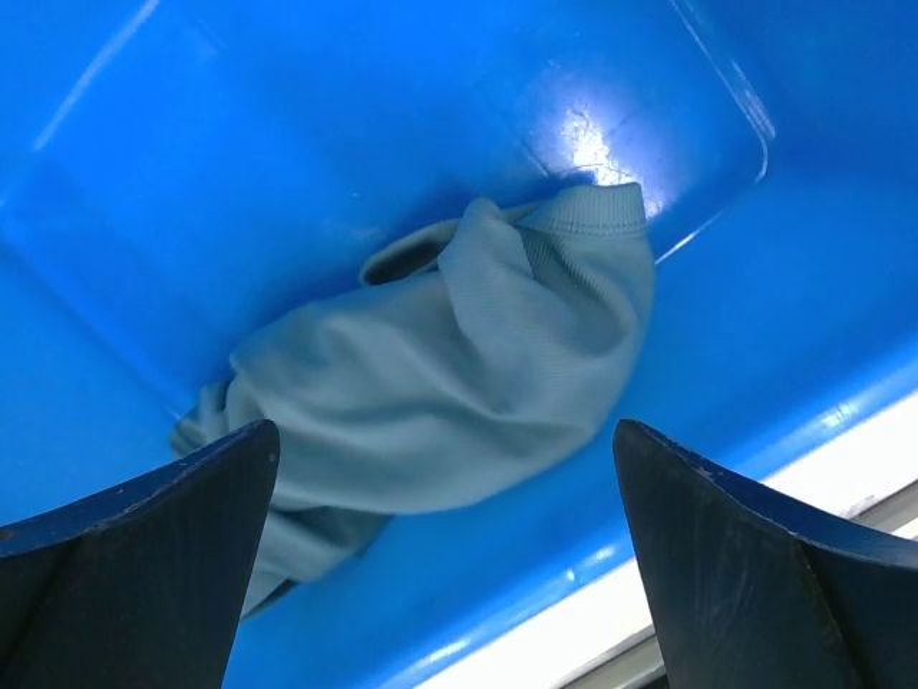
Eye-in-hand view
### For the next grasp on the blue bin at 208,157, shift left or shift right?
left

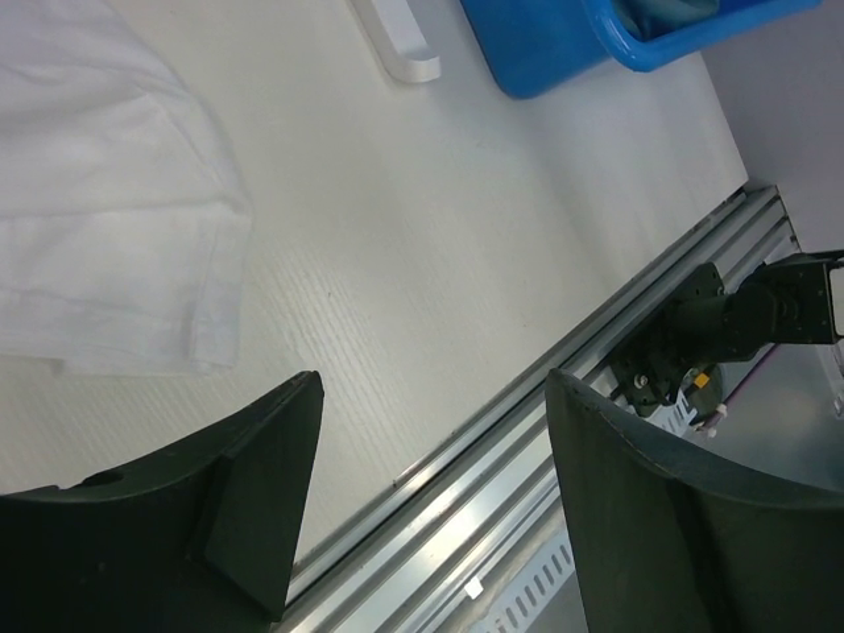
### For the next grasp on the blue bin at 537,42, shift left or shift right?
right

